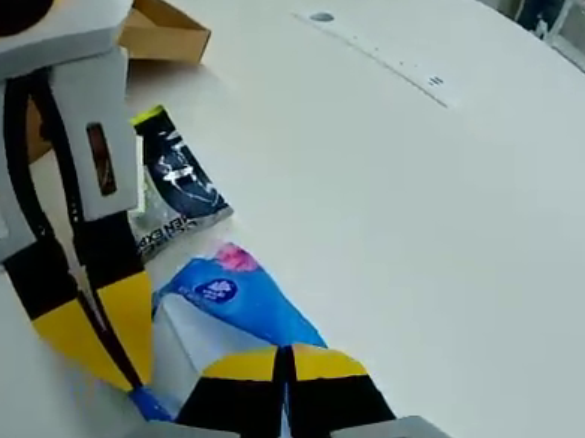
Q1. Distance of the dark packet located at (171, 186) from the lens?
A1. ~23.6 cm

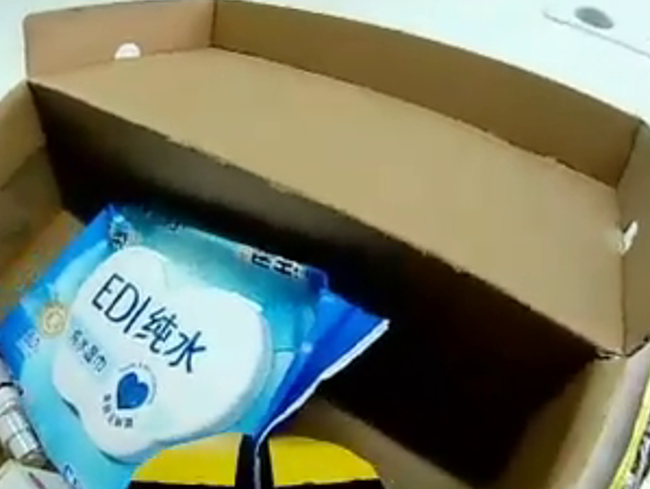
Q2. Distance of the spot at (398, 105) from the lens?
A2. ~24.4 cm

